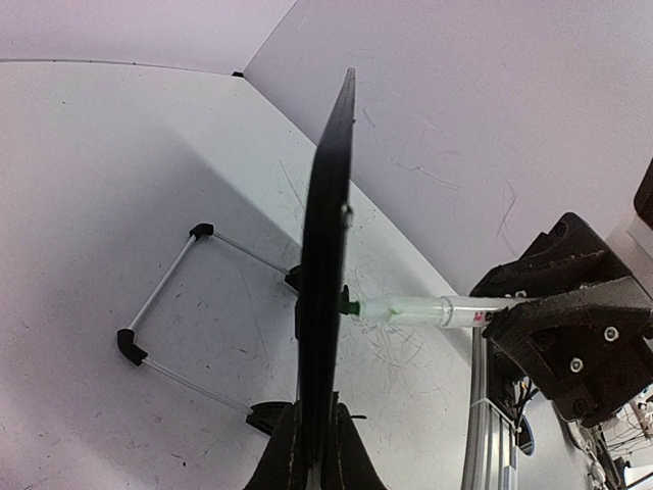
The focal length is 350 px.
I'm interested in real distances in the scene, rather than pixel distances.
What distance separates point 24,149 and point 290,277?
290 mm

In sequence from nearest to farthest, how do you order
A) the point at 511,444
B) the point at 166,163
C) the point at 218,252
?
the point at 218,252
the point at 166,163
the point at 511,444

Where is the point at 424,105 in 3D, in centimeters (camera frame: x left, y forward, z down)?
(-20.9, 62.2, -25.8)

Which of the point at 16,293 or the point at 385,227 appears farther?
the point at 385,227

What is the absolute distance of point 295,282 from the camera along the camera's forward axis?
350mm

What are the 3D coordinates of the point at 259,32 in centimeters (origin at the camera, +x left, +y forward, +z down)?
(12.6, 65.7, -44.7)

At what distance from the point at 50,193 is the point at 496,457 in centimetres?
56.0

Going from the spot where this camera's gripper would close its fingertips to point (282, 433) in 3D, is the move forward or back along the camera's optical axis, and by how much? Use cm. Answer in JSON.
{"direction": "back", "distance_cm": 2.0}

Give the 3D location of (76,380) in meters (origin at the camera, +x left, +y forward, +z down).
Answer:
(0.143, 0.159, 0.084)

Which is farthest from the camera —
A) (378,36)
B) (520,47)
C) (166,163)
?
(378,36)

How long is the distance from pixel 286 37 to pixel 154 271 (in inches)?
25.51

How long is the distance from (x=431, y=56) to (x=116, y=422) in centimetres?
71.9

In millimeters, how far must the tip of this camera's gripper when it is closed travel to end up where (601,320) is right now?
109

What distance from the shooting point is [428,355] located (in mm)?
433

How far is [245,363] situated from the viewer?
0.253 m

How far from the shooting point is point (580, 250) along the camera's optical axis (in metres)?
0.128

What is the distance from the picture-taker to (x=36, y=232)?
0.196 metres

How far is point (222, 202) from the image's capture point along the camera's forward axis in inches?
14.61

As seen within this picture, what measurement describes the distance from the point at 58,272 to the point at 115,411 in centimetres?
10.3

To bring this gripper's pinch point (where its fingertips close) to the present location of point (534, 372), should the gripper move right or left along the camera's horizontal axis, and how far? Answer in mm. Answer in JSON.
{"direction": "right", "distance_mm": 90}

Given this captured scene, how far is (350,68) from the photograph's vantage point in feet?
2.156

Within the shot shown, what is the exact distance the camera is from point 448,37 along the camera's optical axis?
1.863 feet

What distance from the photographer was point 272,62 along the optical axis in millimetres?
714

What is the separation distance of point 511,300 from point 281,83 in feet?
2.381

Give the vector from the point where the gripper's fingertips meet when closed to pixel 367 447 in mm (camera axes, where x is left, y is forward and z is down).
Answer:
(-44, 171, 131)

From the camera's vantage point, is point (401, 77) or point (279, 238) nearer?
point (279, 238)
